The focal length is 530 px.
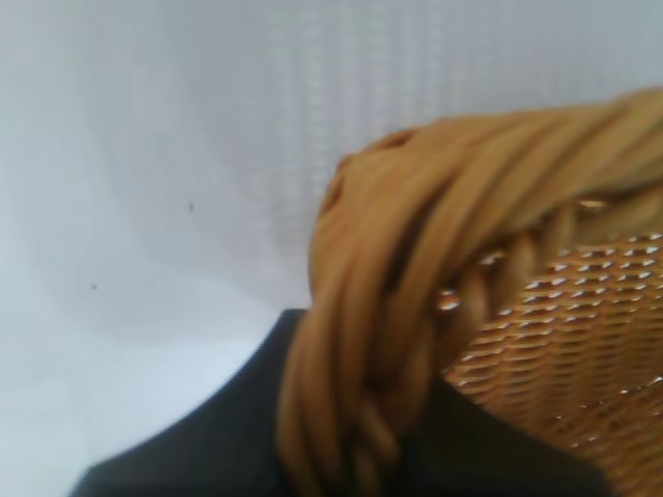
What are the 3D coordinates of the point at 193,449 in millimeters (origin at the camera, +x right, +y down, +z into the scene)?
(-17, 25, 64)

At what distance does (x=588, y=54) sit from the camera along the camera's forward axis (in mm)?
235

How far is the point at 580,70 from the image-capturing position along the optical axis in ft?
0.773

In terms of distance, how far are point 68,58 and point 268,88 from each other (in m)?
0.062

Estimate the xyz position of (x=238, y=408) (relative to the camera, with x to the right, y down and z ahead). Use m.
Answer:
(-0.014, 0.025, 0.077)

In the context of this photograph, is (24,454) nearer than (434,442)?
No

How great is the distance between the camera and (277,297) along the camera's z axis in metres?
0.214

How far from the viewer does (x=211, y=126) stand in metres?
0.185

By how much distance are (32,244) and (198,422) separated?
132mm

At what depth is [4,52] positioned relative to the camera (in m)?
0.157

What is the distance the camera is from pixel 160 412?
0.210m

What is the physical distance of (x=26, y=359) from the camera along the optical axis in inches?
7.30

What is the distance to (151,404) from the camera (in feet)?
0.683

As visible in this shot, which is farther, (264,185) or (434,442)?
(264,185)

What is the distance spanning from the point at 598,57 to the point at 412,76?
0.302 feet

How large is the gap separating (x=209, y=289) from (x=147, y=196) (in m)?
0.042

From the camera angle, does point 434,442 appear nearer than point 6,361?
Yes

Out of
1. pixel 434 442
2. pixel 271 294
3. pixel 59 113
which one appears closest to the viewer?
pixel 434 442

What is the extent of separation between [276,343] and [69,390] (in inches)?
5.18

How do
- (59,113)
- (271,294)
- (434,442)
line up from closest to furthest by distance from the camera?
(434,442)
(59,113)
(271,294)

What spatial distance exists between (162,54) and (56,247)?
0.238ft

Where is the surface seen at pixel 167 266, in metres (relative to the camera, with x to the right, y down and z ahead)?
(-0.062, 0.011, 0.194)

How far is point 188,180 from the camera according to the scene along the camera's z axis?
7.37 inches
